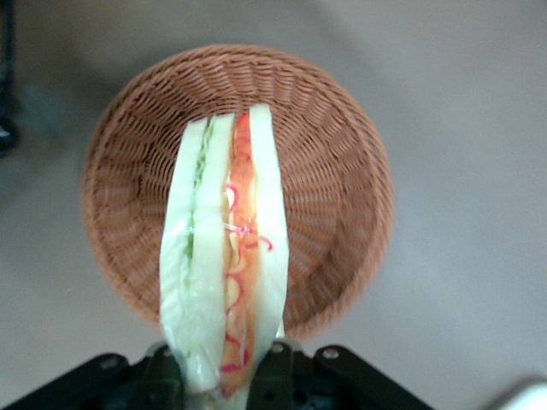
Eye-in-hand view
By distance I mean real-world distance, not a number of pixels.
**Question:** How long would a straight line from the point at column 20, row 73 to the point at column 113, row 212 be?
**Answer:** around 182 mm

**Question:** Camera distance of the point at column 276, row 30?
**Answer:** around 333 mm

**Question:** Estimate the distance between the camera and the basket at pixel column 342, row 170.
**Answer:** around 338 mm

